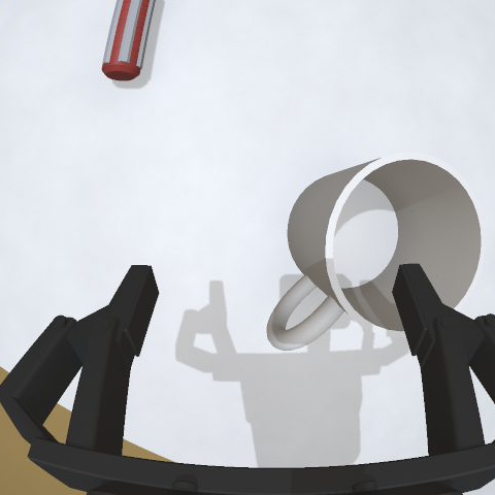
Does the mug near 380,239 lie on the left-hand or right-hand side of the gripper? Answer in a sentence. -> The mug near 380,239 lies to the gripper's right.
teleop check: sideways distance from claw to the surface at 213,194 in meters? Answer in a sentence. -> To line the gripper up with the surface at 213,194, it needs to move 0.037 m to the left.
Distance from the jaw tips to the surface at 213,194 along the approach axis in meters? Answer in a sentence. -> Along the gripper's pointing direction, the surface at 213,194 lies ahead of the fingertips by 0.103 m.
How far are you from the surface at 101,50? Measure from the fingertips. Use meters. Reply in plain English. -> Straight-line range from the fingertips to the surface at 101,50: 0.198 m.
